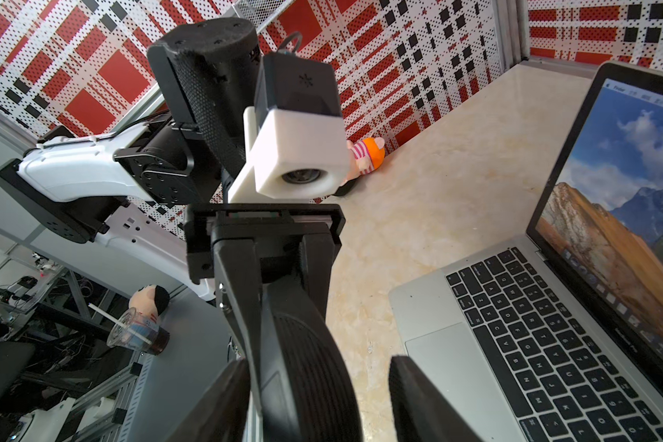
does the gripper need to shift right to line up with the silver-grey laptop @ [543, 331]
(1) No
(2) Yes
2
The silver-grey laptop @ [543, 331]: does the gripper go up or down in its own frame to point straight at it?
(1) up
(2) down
2
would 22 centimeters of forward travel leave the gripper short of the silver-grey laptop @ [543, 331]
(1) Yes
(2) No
2
